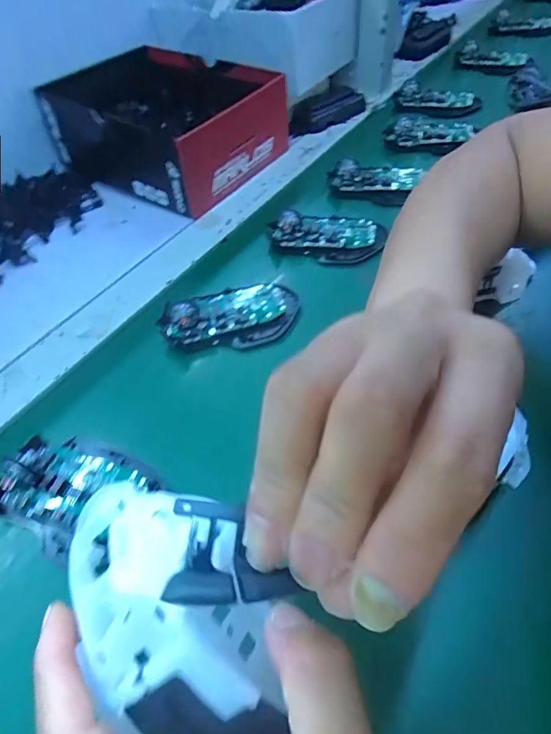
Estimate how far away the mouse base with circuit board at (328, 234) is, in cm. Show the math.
Opposite edges: (269, 233), (384, 246)
True size ≈ 11.4 cm
Apparent size = √((384 - 269)² + (246 - 233)²) = 116 px
Focal length ≈ 450 px
Depth = focal length · true size / apparent size = 450 · 11.4 / 116 = 44.2 cm
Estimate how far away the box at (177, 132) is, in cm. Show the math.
Opposite edges: (34, 90), (289, 141)
True size ≈ 33.3 cm
Apparent size = √((289 - 34)² + (141 - 90)²) = 260 px
Depth = focal length · true size / apparent size = 450 · 33.3 / 260 = 57.6 cm
